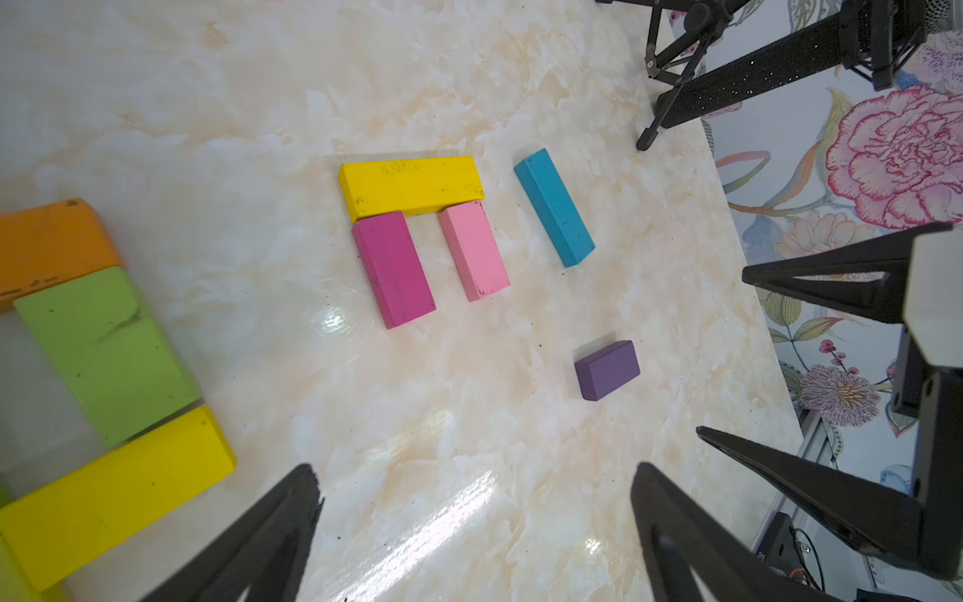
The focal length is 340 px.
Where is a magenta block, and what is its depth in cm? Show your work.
Position in the image: (393, 268)
Opposite edges: (374, 216), (412, 319)
Size in pixels = sqrt((412 - 374)^2 + (319 - 216)^2) = 110 px
Real size ≈ 5.9 cm
Depth = focal length * real size / size in pixels = 340 * 5.9 / 110 = 18.2 cm
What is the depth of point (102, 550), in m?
0.12
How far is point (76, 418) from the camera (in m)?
0.13
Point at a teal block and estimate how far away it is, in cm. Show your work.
Position in the image: (555, 208)
Opposite edges: (529, 157), (581, 260)
Size in pixels = sqrt((581 - 529)^2 + (260 - 157)^2) = 115 px
Real size ≈ 8.7 cm
Depth = focal length * real size / size in pixels = 340 * 8.7 / 115 = 25.7 cm
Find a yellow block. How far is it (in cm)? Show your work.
Position in the image: (411, 186)
Opposite edges: (343, 194), (479, 176)
Size in pixels = sqrt((479 - 343)^2 + (194 - 176)^2) = 137 px
Real size ≈ 9.0 cm
Depth = focal length * real size / size in pixels = 340 * 9.0 / 137 = 22.3 cm
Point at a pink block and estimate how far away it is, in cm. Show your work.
Position in the image: (473, 250)
Opposite edges: (453, 257), (495, 241)
Size in pixels = sqrt((495 - 453)^2 + (257 - 241)^2) = 45 px
Real size ≈ 3.1 cm
Depth = focal length * real size / size in pixels = 340 * 3.1 / 45 = 23.4 cm
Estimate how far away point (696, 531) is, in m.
0.07
